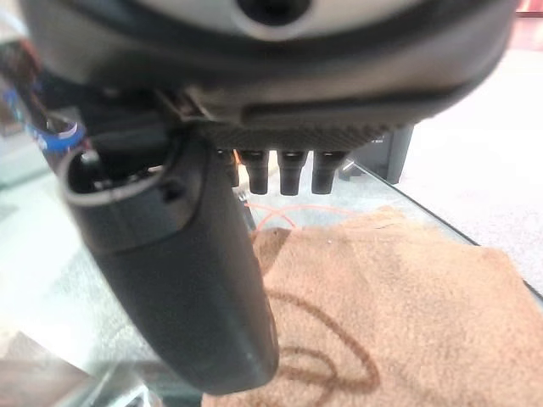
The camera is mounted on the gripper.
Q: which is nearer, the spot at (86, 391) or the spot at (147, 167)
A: The spot at (147, 167)
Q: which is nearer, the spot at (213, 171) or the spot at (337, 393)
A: The spot at (213, 171)
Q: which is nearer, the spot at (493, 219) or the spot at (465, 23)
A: The spot at (465, 23)
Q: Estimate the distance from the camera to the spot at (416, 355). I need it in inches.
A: ~6.6 in
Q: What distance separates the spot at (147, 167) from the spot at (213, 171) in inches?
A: ~0.6 in
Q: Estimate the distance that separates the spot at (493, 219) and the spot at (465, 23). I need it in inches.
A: ~37.3 in
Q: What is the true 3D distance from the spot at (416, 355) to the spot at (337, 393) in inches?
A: ~2.3 in
